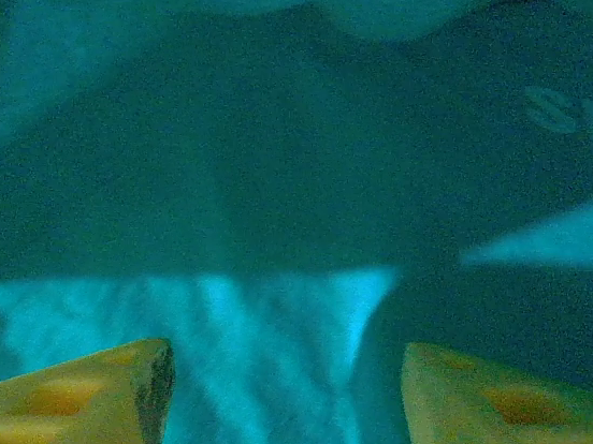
Of the point at x=61, y=126 and the point at x=352, y=76, is the latter farther from the camera? Yes.
how far away is the point at x=402, y=277 from the camera in this shot
Use millimetres. The estimated depth of the point at x=402, y=277 from the camera is 149 mm.
From where this photo was taken, how far away is the point at x=155, y=141 (millimetres)? Measured from the camera, the point at x=155, y=141 is 154 mm away.
What distance separates the point at x=211, y=281 from the camera (millimetres)? From the look of it, the point at x=211, y=281 is 135 mm from the camera.
Let me know the depth of the point at x=149, y=193. Use millimetres. From where the picture was taken, the point at x=149, y=193 is about 142 mm away.
